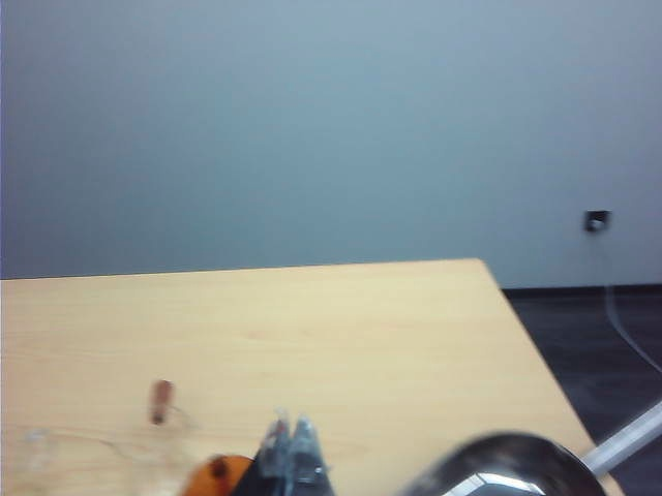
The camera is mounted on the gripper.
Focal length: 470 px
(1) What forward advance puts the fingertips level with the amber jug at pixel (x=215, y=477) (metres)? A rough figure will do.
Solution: 0.14m
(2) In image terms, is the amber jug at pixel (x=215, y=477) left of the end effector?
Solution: Yep
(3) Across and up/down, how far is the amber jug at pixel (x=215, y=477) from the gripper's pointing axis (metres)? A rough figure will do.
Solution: 0.08m to the left; 0.24m down
